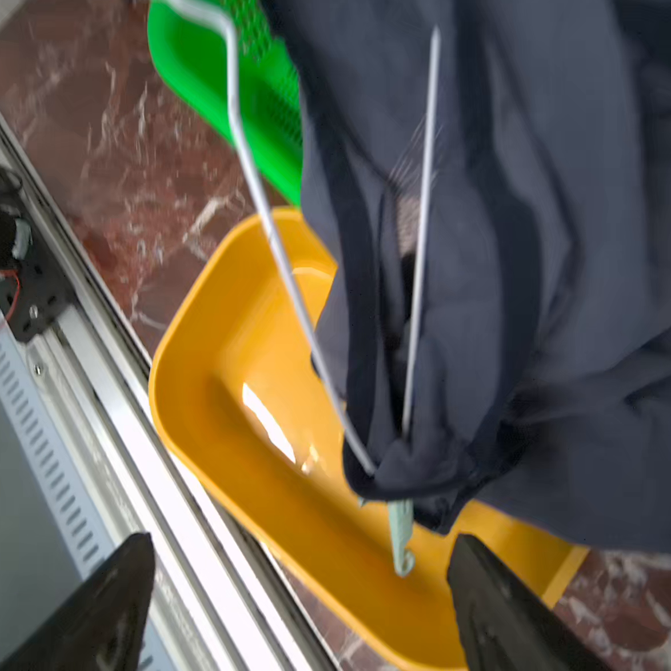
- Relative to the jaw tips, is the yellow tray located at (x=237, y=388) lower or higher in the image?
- higher
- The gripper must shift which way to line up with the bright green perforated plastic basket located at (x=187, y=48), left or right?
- left
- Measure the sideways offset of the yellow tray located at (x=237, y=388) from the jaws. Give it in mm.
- left by 50 millimeters
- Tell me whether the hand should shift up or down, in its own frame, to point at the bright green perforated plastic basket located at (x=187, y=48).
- up
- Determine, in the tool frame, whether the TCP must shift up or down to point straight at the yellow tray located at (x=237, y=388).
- down
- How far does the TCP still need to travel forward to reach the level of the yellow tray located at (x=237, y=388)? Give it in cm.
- 18.7 centimeters
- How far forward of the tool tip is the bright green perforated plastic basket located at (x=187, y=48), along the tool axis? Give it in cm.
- 25.7 centimeters
